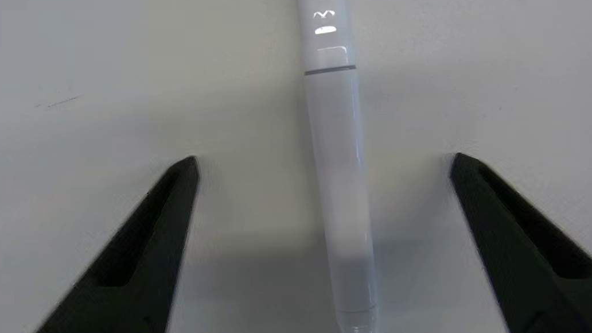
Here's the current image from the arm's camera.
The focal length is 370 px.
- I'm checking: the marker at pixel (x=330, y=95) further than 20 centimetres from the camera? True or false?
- false
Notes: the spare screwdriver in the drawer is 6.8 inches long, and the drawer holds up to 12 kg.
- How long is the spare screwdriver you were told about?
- The spare screwdriver is 6.8 inches long.
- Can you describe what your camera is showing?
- A slim white object that looks like a pen or marker lies on a pale surface between two black gripper fingers.
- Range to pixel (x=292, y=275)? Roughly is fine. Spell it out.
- fourteen centimetres
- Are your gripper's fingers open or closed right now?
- Open
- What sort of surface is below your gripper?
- A plain, pale grey surface
